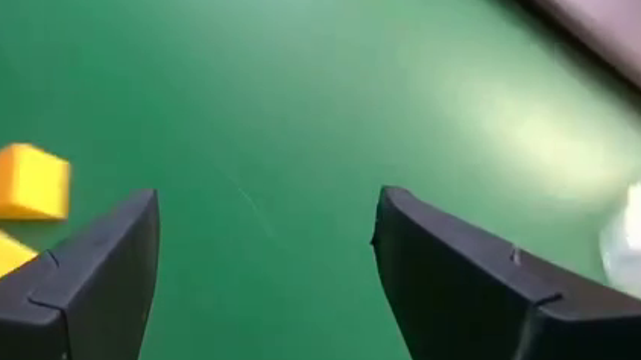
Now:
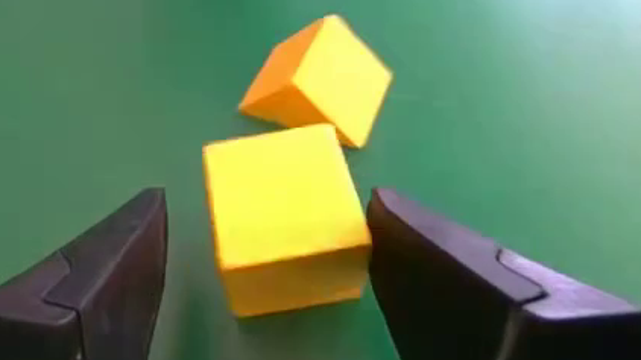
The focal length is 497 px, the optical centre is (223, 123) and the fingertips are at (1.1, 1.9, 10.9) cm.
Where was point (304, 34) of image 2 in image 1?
[4, 156]
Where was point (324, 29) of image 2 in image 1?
[18, 153]
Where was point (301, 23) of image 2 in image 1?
out of view
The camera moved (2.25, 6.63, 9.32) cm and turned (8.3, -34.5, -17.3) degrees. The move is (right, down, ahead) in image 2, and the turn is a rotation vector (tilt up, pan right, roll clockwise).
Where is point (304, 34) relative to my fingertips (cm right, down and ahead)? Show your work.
Match in image 1: (4, 156)
Lens distortion: small
With the camera's turn undone = (4, 156) rotated by (-8.3, 34.5, 17.3) degrees = (302, 207)
Disparity in y = 207 - 34 = 173 px
Pixels from centre = 207 - 123 = 84 px
Depth = (focal length * move down - pixels from centre * move ahead) / disparity = (497 * 6.63 - 84 * 9.32) / 173 = (3295.11 - 782.88) / 173 = 2512.23 / 173 = 14.5 cm
Right of the camera = (x - centre x) * depth / focal length = (304 - 223) * 14.5 / 497 = 2.4 cm
Down from the camera = (y - centre y) * depth / focal length = (34 - 123) * 14.5 / 497 = -2.6 cm
Offset = (right, down, depth) - fingertips = (2.4, -2.6, 14.5) - (1.1, 1.9, 10.9) = (1.3, -4.5, 3.6) cm
Between the fingers? no
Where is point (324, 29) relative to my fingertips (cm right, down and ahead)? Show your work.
Match in image 1: (18, 153)
Lens distortion: small
With the camera's turn undone = (18, 153) rotated by (-8.3, 34.5, 17.3) degrees = (314, 208)
Disparity in y = 208 - 29 = 179 px
Pixels from centre = 208 - 123 = 85 px
Depth = (focal length * move down - pixels from centre * move ahead) / disparity = (497 * 6.63 - 85 * 9.32) / 179 = (3295.11 - 792.2) / 179 = 2502.91 / 179 = 14.0 cm
Right of the camera = (x - centre x) * depth / focal length = (324 - 223) * 14.0 / 497 = 2.8 cm
Down from the camera = (y - centre y) * depth / focal length = (29 - 123) * 14.0 / 497 = -2.6 cm
Offset = (right, down, depth) - fingertips = (2.8, -2.6, 14.0) - (1.1, 1.9, 10.9) = (1.7, -4.5, 3.1) cm
Between the fingers? no
